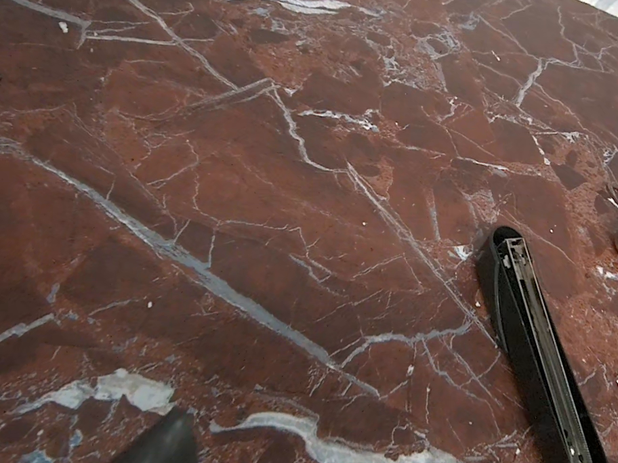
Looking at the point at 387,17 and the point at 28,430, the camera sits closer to the point at 28,430.
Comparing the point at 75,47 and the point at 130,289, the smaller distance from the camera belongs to the point at 130,289.
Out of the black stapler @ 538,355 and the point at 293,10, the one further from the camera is the point at 293,10.
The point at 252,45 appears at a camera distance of 33.5 cm.
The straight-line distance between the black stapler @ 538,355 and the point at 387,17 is 28.3 cm.
